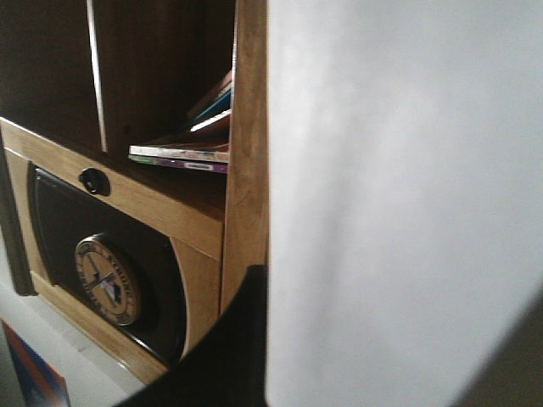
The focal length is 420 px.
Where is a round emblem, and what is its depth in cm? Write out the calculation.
Pixel: (110, 284)
Endpoints: (81, 241), (135, 321)
Size in pixels = sqrt((135 - 81)^2 + (321 - 241)^2) = 97 px
Actual size: about 14.9 cm
Depth = focal length * actual size / size in pixels = 420 * 14.9 / 97 = 64.5 cm
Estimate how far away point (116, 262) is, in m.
0.62
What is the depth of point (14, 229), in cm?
81.4
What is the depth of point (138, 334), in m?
0.67
